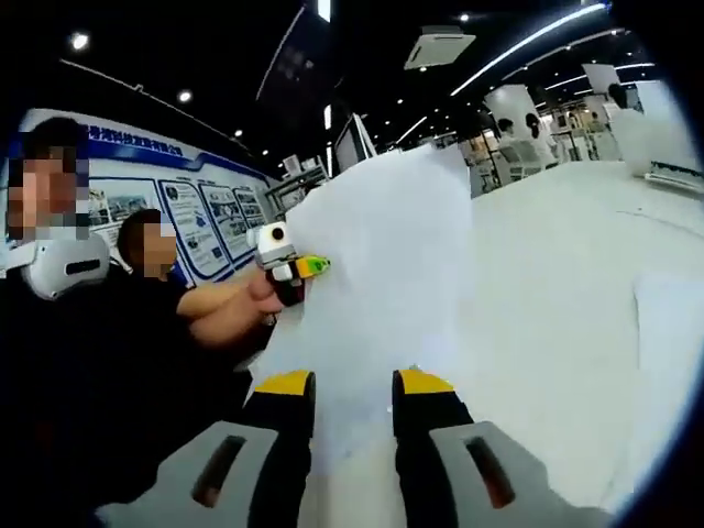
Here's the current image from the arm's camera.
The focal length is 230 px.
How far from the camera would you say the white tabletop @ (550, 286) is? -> 0.154 m, roughly.
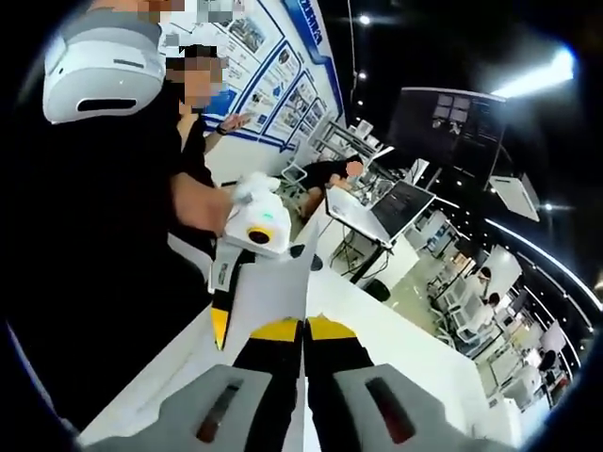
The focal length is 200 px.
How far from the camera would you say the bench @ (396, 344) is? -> 0.431 m, roughly.
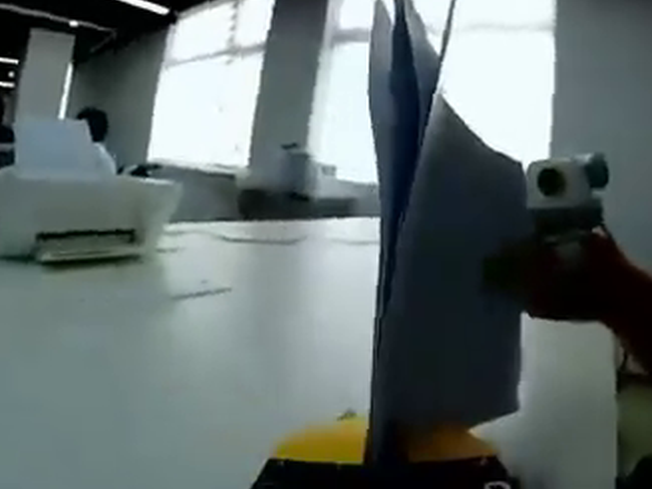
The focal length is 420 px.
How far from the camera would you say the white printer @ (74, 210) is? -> 0.701 m, roughly.
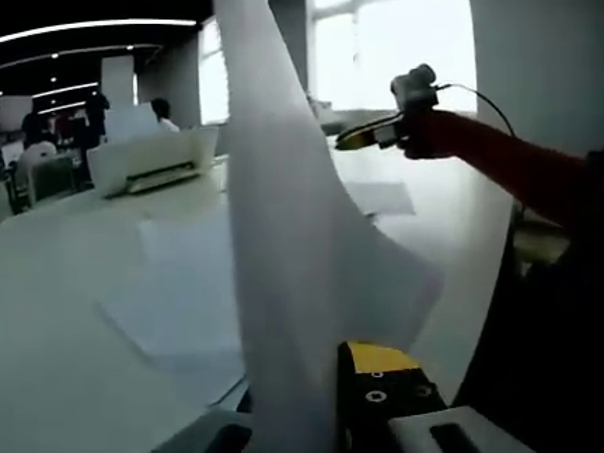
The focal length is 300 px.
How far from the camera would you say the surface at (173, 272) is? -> 0.314 m, roughly.
